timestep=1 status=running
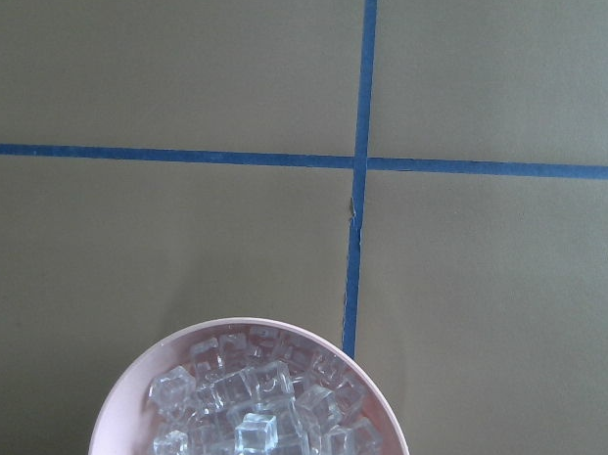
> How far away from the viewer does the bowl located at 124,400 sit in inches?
11.9 inches
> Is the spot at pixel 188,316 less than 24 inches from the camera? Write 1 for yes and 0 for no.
1
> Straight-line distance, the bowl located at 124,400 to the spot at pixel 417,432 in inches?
8.7 inches
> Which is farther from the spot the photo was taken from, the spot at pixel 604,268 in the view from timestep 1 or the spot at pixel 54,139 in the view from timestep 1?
the spot at pixel 54,139 in the view from timestep 1
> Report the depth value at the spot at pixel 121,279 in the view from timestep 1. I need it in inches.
15.5 inches
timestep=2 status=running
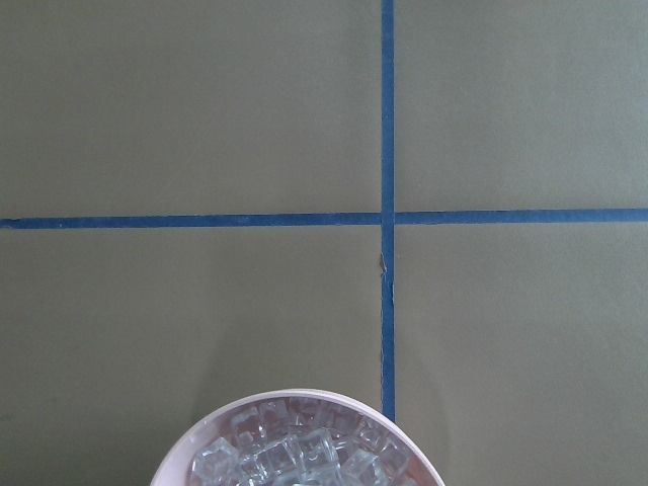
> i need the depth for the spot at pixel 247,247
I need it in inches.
15.6 inches
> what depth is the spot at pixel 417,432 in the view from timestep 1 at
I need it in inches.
14.0 inches
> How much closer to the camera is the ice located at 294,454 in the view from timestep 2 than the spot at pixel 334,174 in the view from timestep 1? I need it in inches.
2.0 inches
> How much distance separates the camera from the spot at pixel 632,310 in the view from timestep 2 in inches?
14.0 inches
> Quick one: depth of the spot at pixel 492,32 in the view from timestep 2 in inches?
15.1 inches
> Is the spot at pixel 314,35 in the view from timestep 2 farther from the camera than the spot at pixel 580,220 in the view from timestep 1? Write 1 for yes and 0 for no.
1
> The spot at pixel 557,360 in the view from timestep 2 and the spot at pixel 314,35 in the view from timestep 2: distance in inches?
13.0 inches
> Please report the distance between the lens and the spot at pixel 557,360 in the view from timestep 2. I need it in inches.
14.2 inches
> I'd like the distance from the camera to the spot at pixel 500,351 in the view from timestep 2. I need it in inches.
14.4 inches
